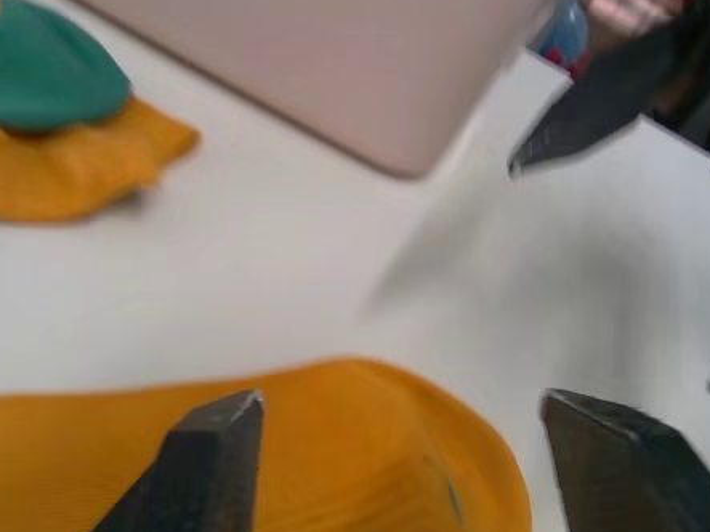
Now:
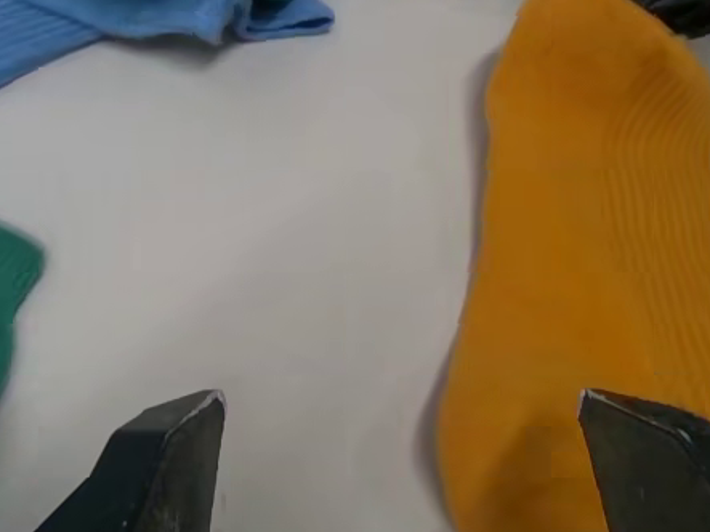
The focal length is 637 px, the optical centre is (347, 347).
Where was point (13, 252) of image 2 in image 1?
out of view
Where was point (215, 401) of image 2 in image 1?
on the gripper
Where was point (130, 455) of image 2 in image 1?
on the gripper
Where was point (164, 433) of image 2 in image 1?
on the gripper
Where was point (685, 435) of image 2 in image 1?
on the gripper
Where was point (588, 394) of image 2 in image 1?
on the gripper
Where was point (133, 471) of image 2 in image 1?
on the gripper
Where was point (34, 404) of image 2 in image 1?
out of view
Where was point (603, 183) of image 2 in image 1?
out of view
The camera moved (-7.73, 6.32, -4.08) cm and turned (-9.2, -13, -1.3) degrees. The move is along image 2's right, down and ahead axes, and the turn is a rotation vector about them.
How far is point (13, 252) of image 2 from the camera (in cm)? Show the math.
Match in image 1: out of view, so can't triangulate
Depth by eye ≈ 12.2 cm
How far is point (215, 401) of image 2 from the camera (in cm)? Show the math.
Match in image 1: it moves with the camera, so can't triangulate
Depth by eye ≈ 9.6 cm
